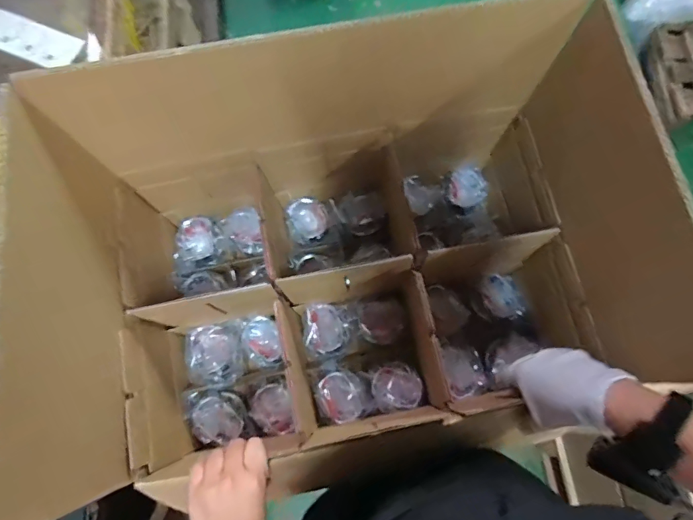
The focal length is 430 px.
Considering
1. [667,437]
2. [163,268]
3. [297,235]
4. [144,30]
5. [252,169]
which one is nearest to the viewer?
[667,437]

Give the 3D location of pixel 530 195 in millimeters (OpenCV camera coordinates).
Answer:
(252, -88, 584)

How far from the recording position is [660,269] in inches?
20.52

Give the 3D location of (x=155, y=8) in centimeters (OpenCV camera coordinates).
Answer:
(-40.0, -52.6, 90.2)

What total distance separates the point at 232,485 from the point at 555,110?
0.530m

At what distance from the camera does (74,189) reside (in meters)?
0.450

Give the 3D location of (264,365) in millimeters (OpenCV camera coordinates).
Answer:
(-119, 155, 621)

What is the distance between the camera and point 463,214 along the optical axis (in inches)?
27.93

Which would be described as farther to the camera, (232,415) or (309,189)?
(309,189)

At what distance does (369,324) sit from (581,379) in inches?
11.49

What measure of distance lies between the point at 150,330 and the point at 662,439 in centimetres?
55.9

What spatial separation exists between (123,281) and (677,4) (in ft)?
5.907

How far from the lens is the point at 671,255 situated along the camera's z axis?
502 mm

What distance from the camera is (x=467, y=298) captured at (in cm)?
65.4

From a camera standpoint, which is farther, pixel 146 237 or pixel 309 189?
pixel 309 189

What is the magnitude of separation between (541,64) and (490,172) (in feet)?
0.709

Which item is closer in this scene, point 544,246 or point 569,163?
point 569,163

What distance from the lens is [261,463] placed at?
43.3 centimetres

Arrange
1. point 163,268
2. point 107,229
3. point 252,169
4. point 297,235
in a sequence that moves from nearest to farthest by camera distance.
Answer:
point 107,229
point 252,169
point 163,268
point 297,235

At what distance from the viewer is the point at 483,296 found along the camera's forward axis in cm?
64.5

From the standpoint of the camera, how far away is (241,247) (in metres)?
0.687

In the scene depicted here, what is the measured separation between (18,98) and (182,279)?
1.033 feet

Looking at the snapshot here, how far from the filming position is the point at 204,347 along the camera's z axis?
0.621 m
